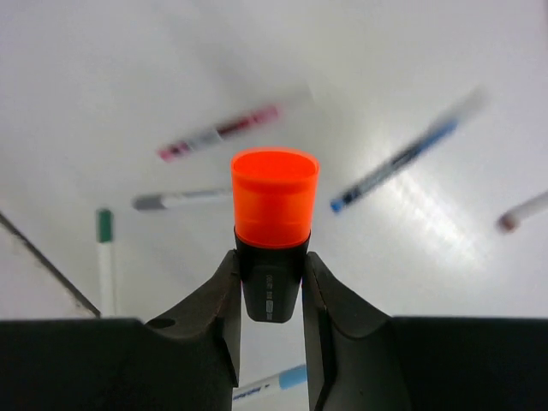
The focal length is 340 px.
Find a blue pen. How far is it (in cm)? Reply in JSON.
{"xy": [448, 123], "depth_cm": 25.3}
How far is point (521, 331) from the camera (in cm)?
3.3
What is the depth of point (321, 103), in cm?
26.9
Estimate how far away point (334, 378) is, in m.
0.062
